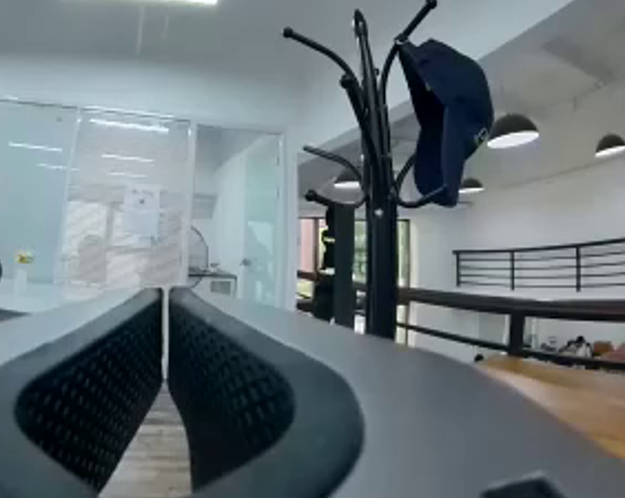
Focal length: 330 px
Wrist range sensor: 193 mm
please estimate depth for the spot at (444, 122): 49 cm.
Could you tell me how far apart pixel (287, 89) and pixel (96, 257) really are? 252 cm.
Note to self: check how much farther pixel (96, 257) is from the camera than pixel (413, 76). 187 cm.
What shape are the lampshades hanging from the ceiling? The lampshades are dome-shaped.
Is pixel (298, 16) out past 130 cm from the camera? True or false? True.
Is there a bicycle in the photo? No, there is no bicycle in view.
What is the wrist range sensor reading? The wrist range sensor reads 193 mm.
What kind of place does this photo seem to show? It looks like an indoor office with white walls and glass partitions.
